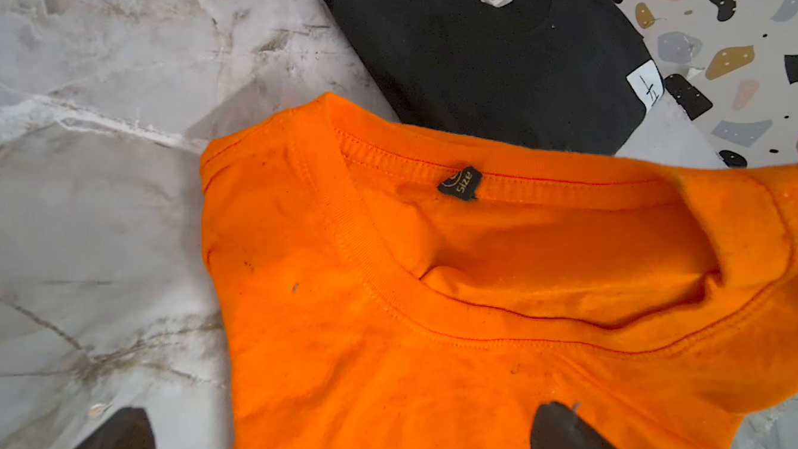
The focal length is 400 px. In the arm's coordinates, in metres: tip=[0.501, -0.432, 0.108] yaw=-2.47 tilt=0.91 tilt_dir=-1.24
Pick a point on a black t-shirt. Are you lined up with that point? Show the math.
Black t-shirt: pixel (462, 29)
Where the gripper would land if lowered straight down: (271, 397)
Gap right in the image ≈ 0.108 m
Gap up in the image ≈ 0.200 m
Image right, in the arm's axes = (cos(yaw), sin(yaw)) = (cos(-2.47), sin(-2.47)) = (-0.783, -0.622)
Image up, in the arm's axes = (-sin(yaw), cos(yaw)) = (0.622, -0.783)
Move = gap right × image right + gap up × image up = 0.108 × (-0.783, -0.622) + 0.200 × (0.622, -0.783) = (0.040, -0.224) m
New position = tip + move = (0.501, -0.432) + (0.040, -0.224) = (0.541, -0.656) m
Length of the move = √(0.040² + (-0.224)²) = 0.228 m
Lined up (within 0.02 m)? 0.228 ≥ 0.02, so no
